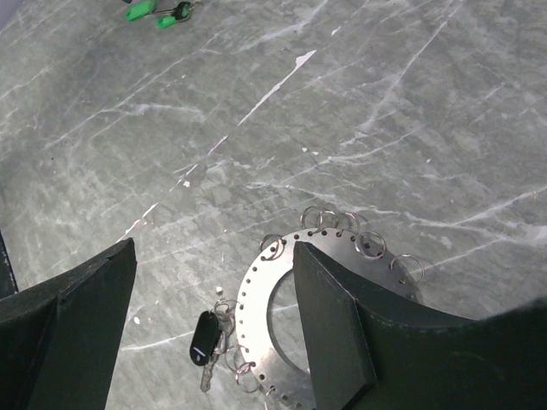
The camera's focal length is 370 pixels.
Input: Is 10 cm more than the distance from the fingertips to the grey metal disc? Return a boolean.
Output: False
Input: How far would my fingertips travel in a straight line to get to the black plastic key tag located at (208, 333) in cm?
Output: approx 19.2 cm
